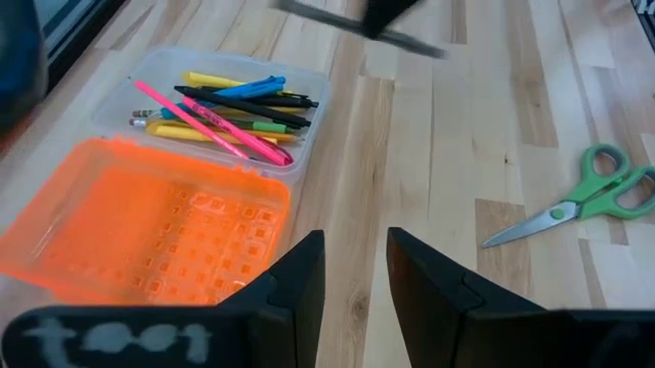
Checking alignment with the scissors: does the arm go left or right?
right

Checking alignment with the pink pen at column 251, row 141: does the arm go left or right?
left

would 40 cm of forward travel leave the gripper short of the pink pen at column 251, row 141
No.

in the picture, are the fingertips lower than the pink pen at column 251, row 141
Yes.

